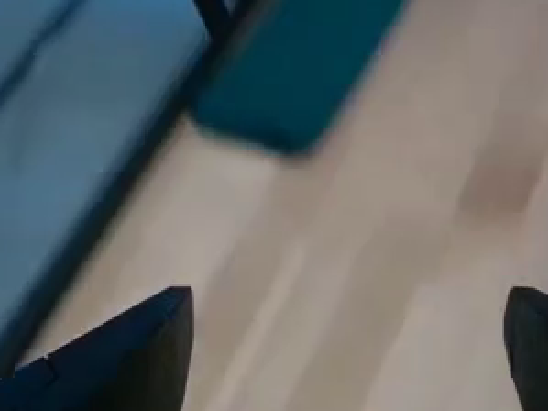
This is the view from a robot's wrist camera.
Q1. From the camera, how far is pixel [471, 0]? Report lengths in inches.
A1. approx. 20in

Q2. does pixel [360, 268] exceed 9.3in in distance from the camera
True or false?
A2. true

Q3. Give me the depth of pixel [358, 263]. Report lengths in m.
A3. approx. 0.42m

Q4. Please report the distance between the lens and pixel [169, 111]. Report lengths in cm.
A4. approx. 51cm

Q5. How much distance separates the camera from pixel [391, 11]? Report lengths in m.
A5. approx. 0.51m

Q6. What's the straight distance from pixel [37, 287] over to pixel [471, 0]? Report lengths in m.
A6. approx. 0.42m

